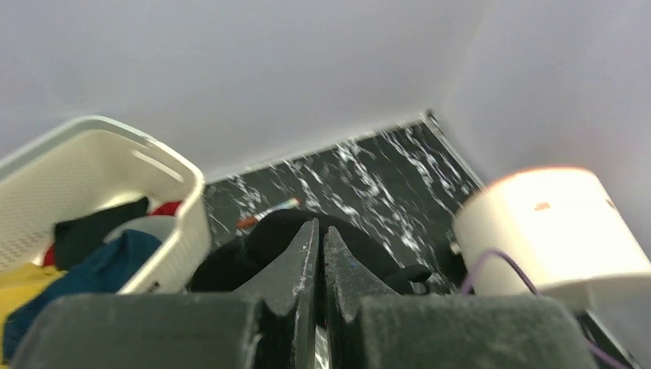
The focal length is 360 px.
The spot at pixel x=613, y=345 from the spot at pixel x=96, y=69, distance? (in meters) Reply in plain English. I'd say 0.992 metres.
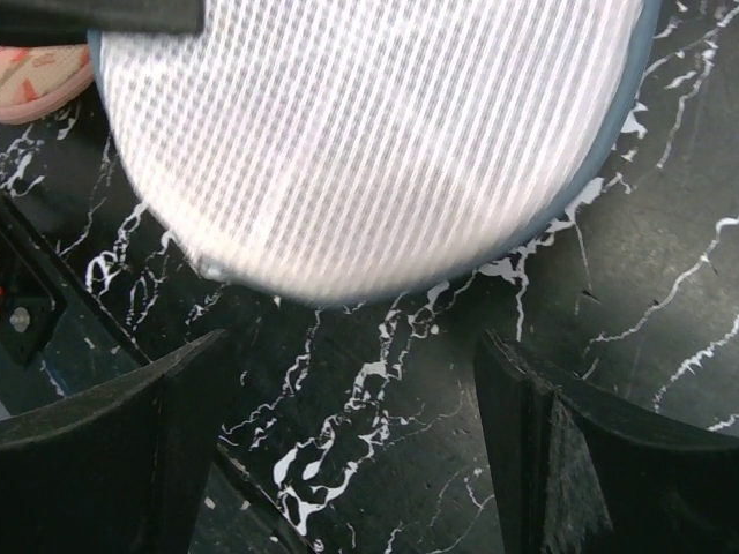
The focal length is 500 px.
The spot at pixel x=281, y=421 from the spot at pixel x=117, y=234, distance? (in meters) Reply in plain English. I'd say 0.182 metres.
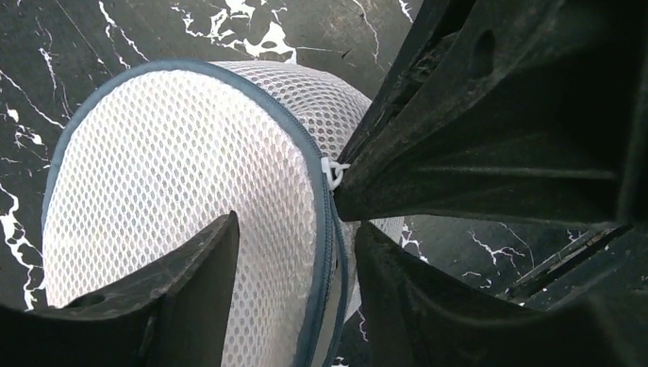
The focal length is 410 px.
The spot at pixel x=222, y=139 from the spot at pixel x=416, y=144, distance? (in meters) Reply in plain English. I'd say 0.071 metres.
